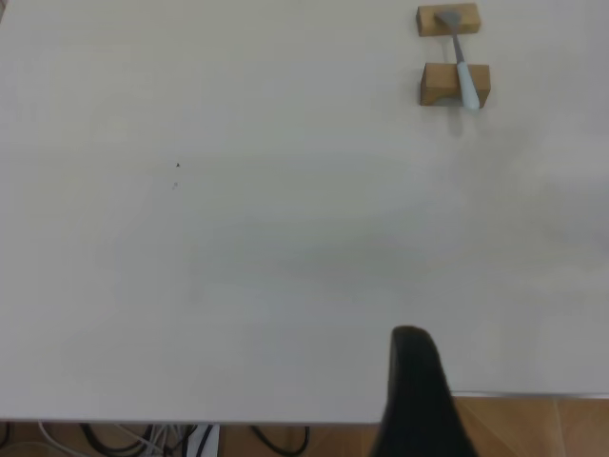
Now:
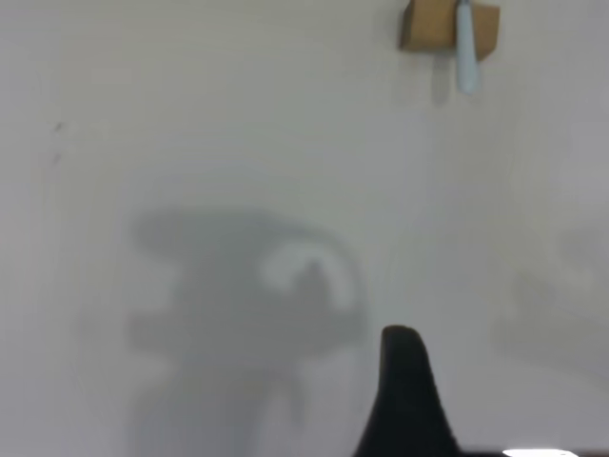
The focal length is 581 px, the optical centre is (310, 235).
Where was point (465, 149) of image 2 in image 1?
[480, 163]
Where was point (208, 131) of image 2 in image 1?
[284, 162]
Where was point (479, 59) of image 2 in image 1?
[479, 96]
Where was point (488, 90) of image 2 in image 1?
[491, 125]
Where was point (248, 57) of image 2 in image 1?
[312, 116]
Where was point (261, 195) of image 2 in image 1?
[325, 201]
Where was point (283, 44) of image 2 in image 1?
[335, 107]
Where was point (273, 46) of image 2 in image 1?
[329, 108]
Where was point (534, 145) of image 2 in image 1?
[534, 157]
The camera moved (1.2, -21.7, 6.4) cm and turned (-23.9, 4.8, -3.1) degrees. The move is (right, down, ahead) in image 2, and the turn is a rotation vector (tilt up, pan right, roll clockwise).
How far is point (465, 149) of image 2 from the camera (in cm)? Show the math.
Match in image 1: (480, 163)
Lens distortion: small
With the camera's turn undone = (480, 163) rotated by (23.9, -4.8, 3.1) degrees = (460, -98)
Disparity in y = -98 - 149 = -247 px
Pixels from centre = -98 - 235 = -333 px
Depth = (focal length * move down - pixels from centre * move ahead) / disparity = (581 * (-21.7) - (-333) * 6.4) / (-247) = (-12607.7 - (-2131.2)) / (-247) = -10476.5 / (-247) = 42.4 cm
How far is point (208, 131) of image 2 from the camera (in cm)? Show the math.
Match in image 1: (284, 162)
Lens distortion: small
With the camera's turn undone = (284, 162) rotated by (23.9, -4.8, 3.1) degrees = (238, -120)
Disparity in y = -120 - 131 = -251 px
Pixels from centre = -120 - 235 = -355 px
Depth = (focal length * move down - pixels from centre * move ahead) / disparity = (581 * (-21.7) - (-355) * 6.4) / (-251) = (-12607.7 - (-2272)) / (-251) = -10335.7 / (-251) = 41.2 cm
